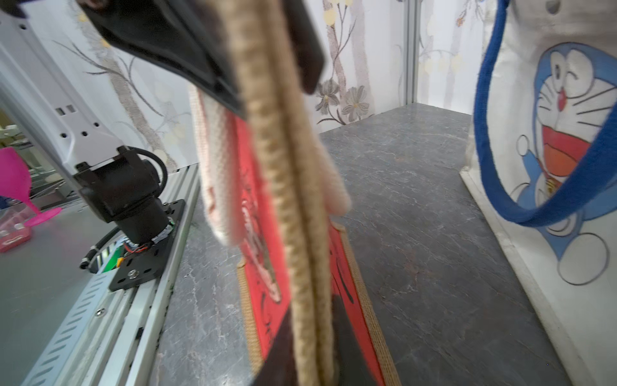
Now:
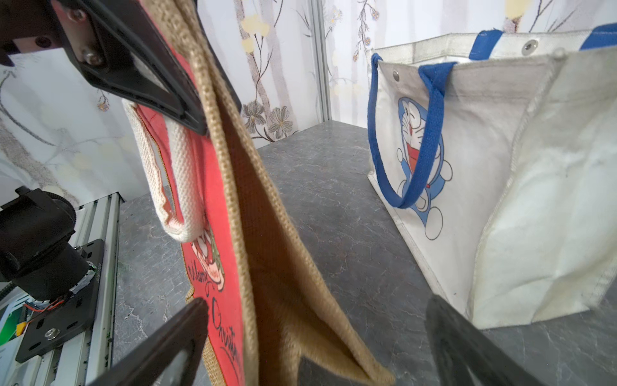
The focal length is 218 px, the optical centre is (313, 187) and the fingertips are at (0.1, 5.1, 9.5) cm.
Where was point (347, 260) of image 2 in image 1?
[419, 279]
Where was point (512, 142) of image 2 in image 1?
out of view
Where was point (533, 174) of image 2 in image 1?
out of view
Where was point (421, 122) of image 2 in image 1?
[595, 84]
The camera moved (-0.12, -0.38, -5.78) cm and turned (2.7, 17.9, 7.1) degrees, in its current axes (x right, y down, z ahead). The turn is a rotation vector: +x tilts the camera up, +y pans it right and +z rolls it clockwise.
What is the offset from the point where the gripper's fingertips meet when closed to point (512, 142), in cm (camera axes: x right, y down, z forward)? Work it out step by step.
In image 1: out of view, so can't triangulate
Estimated depth ≈ 14.5 cm
Right of the camera ≈ 13.3 cm
Down from the camera ≈ -2.8 cm
Offset = (right, down, depth) - fingertips = (13.3, -2.8, 14.5) - (0.1, 5.1, 9.5) = (13.2, -7.9, 5.0) cm
Between the fingers? no
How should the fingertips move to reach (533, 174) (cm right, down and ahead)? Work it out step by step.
In image 1: out of view, so can't triangulate
Estimated depth ≈ 15.6 cm
Right of the camera = (x - centre x) * depth / focal length = (533 - 313) * 15.6 / 218 = 15.7 cm
Down from the camera = (y - centre y) * depth / focal length = (174 - 187) * 15.6 / 218 = -0.9 cm
Offset = (right, down, depth) - fingertips = (15.7, -0.9, 15.6) - (0.1, 5.1, 9.5) = (15.6, -6.0, 6.1) cm
Between the fingers? no
